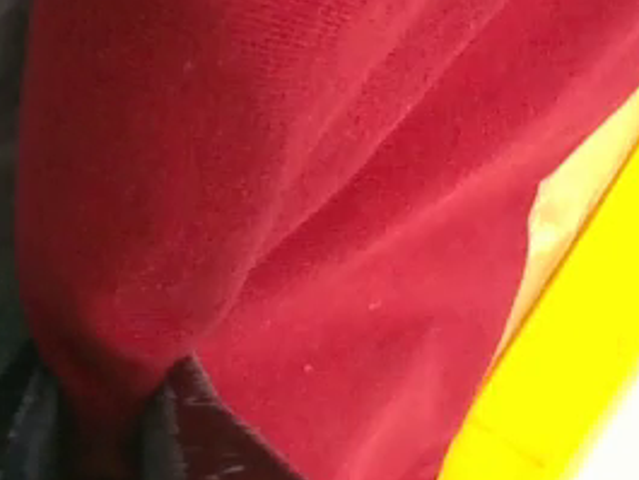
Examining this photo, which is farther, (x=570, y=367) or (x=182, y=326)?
(x=570, y=367)

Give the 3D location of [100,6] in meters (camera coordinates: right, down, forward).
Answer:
(-0.024, -0.025, 0.100)

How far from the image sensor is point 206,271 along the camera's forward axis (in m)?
0.115

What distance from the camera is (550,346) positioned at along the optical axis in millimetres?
562

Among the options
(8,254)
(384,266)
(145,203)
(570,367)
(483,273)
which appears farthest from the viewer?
(570,367)

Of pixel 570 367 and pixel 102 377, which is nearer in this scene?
pixel 102 377

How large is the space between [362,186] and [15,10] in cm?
8.5

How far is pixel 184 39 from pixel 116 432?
0.052 m

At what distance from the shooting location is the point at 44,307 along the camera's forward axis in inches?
4.53

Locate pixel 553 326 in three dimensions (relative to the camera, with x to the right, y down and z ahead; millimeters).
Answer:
(129, 49, 565)

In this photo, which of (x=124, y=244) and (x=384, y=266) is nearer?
(x=124, y=244)

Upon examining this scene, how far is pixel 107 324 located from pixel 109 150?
0.071 feet

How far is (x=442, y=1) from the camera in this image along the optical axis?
14.5 cm

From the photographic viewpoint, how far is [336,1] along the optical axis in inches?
4.34

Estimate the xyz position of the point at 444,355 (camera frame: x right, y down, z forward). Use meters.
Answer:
(0.034, 0.032, 0.271)

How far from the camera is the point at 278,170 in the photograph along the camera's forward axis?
0.117 meters

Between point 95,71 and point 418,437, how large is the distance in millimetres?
216

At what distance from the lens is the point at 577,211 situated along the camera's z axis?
0.533 metres

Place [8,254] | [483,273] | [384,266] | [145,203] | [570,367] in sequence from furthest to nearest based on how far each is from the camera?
[570,367], [483,273], [384,266], [8,254], [145,203]

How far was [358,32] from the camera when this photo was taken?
0.384ft

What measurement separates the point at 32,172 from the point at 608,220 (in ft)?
1.654

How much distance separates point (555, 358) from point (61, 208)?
482 millimetres

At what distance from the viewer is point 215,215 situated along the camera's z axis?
0.112 metres
